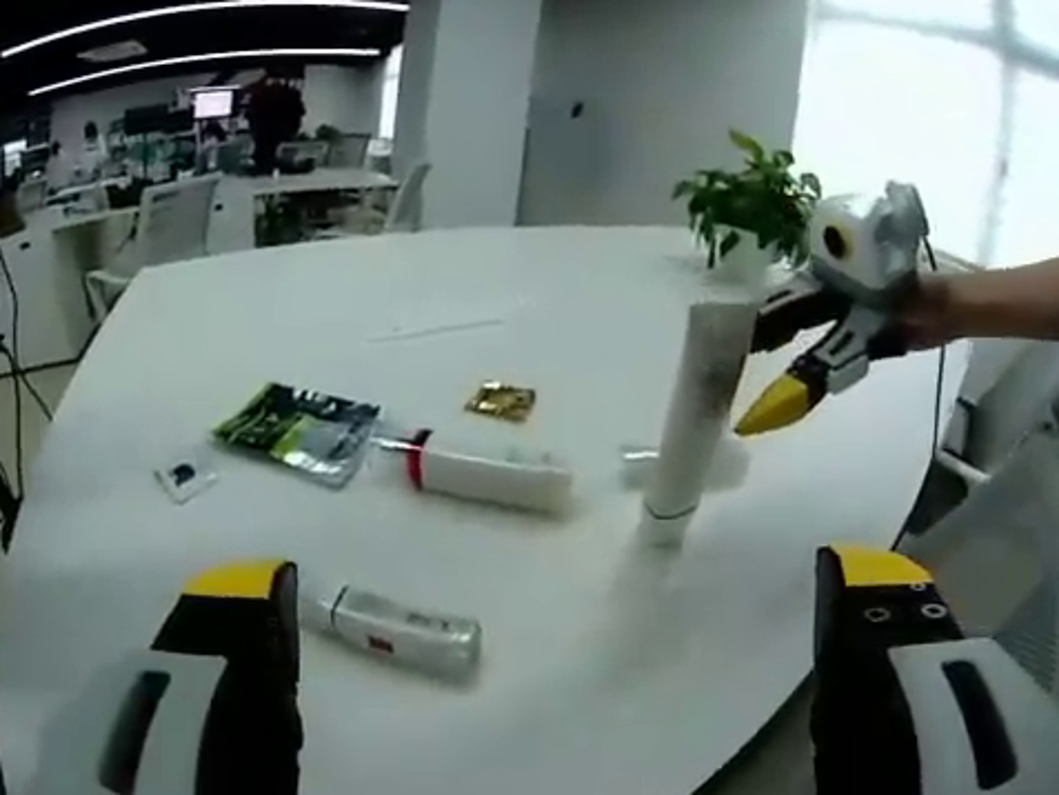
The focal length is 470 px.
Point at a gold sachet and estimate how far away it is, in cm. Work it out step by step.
Position in the image: (498, 400)
Edges: (475, 394), (531, 407)
Apparent size = sqrt((531 - 475)**2 + (407 - 394)**2) = 57 px
Real size ~ 6.2 cm
Depth = focal length * real size / apparent size = 470 * 6.2 / 57 = 51.1 cm
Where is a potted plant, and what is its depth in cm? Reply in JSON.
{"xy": [740, 205], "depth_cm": 99.2}
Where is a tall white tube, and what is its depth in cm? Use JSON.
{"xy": [687, 414], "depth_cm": 27.8}
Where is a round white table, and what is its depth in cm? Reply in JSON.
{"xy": [567, 276], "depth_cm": 94.4}
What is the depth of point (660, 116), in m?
2.918
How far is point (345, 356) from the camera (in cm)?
53.8
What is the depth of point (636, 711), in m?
0.202
